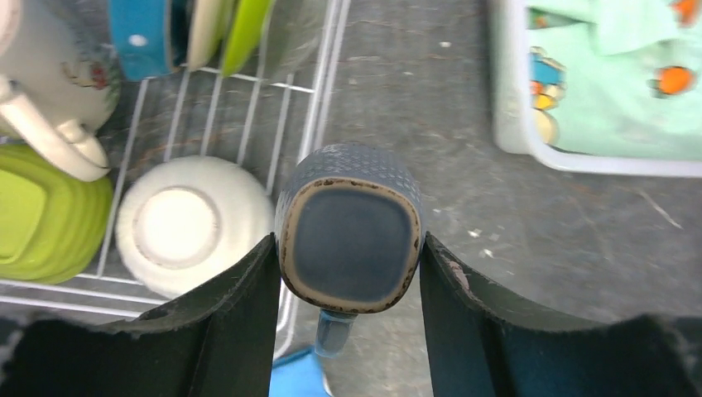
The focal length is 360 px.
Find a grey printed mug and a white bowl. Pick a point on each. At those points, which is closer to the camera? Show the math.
Grey printed mug: pixel (349, 225), depth ~ 11.5 cm
White bowl: pixel (196, 210), depth ~ 23.6 cm
Compare the depths: 11.5 < 23.6
Closer: grey printed mug
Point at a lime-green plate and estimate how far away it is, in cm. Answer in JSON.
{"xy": [235, 50], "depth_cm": 24.4}
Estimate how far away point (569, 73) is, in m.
0.376
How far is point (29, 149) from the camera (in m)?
0.260
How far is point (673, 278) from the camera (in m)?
0.401
